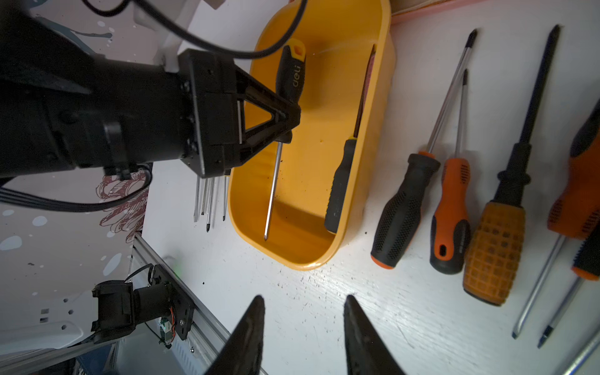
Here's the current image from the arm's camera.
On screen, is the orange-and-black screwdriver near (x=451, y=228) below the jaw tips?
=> No
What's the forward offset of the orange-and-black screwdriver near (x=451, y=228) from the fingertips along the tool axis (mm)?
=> 66 mm
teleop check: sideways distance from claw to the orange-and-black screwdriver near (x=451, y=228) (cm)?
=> Right by 11.2 cm
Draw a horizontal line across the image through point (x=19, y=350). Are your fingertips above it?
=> Yes
